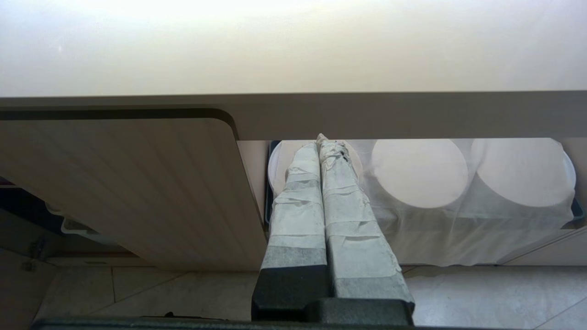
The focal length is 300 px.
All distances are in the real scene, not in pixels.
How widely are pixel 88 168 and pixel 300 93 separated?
36.0 centimetres

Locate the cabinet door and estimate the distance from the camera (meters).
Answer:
(138, 184), 0.496 meters

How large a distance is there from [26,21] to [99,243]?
846mm

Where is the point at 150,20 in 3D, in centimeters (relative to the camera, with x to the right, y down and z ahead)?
(-19.1, -19.8, 39.1)

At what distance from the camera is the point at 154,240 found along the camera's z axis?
769 millimetres

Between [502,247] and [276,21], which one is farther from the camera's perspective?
[502,247]

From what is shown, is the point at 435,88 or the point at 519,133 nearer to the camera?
the point at 435,88

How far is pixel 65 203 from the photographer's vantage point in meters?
0.566

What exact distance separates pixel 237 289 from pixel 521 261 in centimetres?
100.2

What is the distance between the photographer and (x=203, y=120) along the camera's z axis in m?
0.357

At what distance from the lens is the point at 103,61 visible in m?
0.350

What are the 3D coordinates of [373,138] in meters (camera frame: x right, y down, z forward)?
(0.113, -0.041, 0.411)

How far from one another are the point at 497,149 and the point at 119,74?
33.56 inches

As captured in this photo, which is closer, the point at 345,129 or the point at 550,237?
the point at 345,129

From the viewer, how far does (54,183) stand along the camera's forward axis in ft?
1.614

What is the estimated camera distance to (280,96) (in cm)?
32.3

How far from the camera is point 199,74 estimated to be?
1.098 ft

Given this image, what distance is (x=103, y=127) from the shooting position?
368 mm
